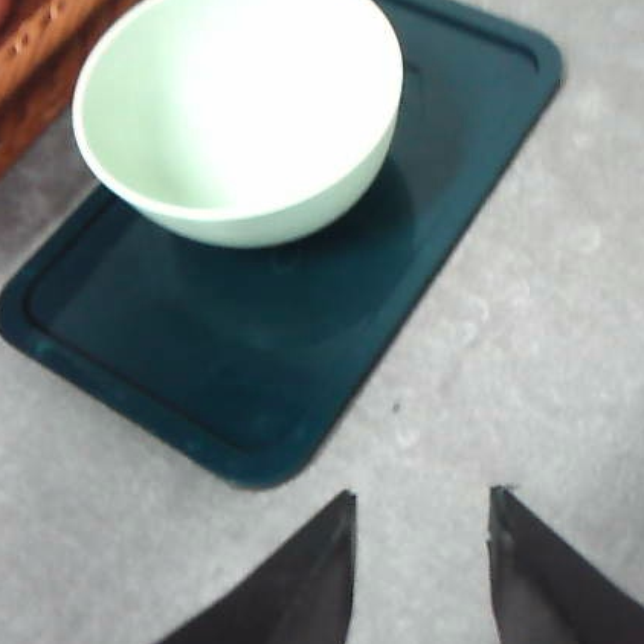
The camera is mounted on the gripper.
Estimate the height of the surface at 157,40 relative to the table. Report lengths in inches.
The surface at 157,40 is 2.1 inches above the table.
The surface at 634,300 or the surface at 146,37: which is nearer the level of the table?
Of the surface at 634,300 and the surface at 146,37, the surface at 634,300 is lower.
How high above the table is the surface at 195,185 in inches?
Relative to the table, the height of the surface at 195,185 is 0.7 inches.
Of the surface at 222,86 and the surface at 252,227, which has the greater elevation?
The one that's higher is the surface at 252,227.
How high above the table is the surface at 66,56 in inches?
Relative to the table, the height of the surface at 66,56 is 1.3 inches.
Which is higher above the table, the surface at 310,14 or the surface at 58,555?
The one that's higher is the surface at 310,14.
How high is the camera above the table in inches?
The camera is 10.7 inches above the table.
